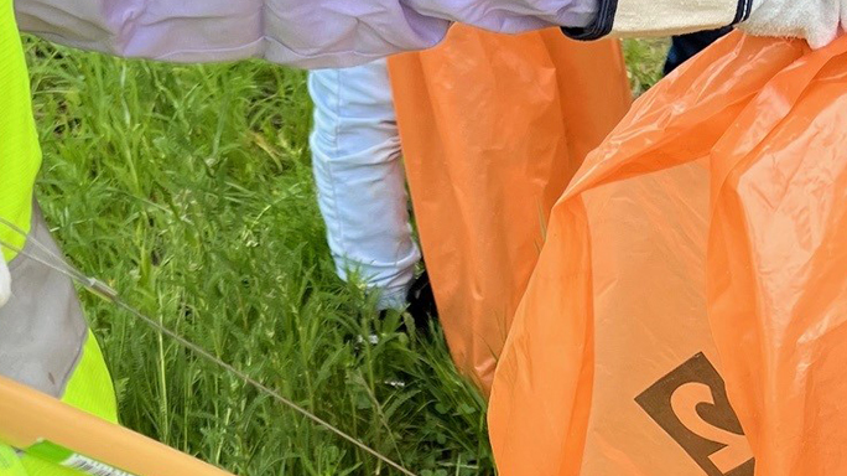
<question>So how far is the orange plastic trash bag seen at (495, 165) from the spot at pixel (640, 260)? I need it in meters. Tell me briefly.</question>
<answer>Straight line: 0.51 m.</answer>
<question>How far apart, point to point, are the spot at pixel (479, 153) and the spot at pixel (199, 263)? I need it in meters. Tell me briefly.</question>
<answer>Approximately 0.44 m.</answer>
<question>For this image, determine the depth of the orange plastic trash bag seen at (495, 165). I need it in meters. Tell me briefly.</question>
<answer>Close to 2.01 m.</answer>
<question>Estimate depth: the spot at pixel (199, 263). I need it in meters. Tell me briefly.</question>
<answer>The depth is 2.28 m.</answer>
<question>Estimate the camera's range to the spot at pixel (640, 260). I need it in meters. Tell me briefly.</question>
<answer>Depth: 1.53 m.</answer>
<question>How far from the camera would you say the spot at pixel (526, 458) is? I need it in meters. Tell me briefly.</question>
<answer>It's about 1.54 m away.</answer>
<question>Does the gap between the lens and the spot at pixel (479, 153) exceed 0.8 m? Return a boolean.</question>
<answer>true</answer>
